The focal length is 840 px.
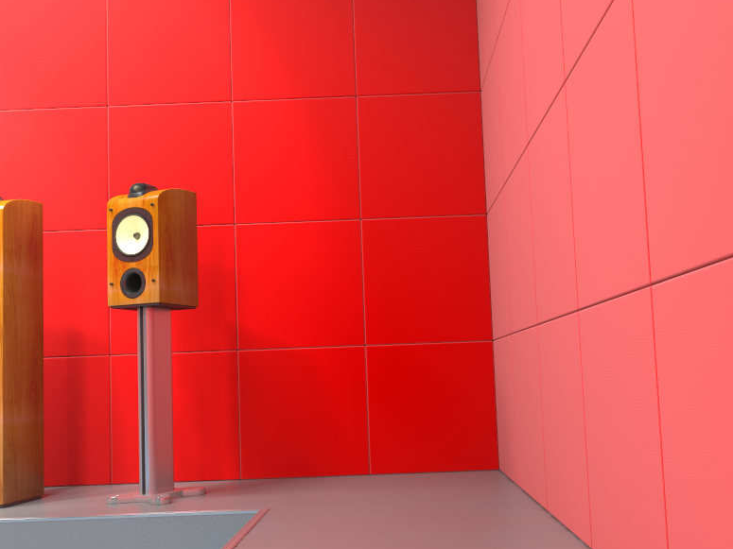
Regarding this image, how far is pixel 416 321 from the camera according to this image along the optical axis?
3.27m

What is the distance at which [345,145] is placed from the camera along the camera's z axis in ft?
11.0

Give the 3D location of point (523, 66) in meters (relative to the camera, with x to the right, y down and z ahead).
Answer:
(0.44, -0.58, 2.36)

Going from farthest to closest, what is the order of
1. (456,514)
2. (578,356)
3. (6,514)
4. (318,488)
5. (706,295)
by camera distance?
(318,488), (6,514), (456,514), (578,356), (706,295)

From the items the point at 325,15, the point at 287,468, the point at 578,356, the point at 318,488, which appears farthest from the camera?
the point at 325,15

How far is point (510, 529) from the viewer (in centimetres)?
198

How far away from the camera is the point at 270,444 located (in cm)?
323

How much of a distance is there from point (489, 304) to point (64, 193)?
174 centimetres

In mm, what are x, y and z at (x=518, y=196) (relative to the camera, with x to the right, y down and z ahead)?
(456, -234, 2510)

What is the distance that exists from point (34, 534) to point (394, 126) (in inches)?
77.4

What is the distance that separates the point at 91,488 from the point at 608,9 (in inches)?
101

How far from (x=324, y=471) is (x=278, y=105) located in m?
1.46

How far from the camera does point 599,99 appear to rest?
155 centimetres

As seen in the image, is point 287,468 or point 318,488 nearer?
point 318,488

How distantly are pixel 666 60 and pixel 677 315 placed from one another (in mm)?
358

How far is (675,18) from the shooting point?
1135 millimetres

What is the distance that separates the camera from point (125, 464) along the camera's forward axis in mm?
3240

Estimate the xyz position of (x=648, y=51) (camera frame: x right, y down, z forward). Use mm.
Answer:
(420, -332, 1254)

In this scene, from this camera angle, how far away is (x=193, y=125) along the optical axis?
11.1 ft

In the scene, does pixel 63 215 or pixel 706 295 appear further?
pixel 63 215

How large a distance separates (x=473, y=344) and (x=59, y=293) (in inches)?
64.6

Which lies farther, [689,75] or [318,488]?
[318,488]

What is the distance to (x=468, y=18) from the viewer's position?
342 cm
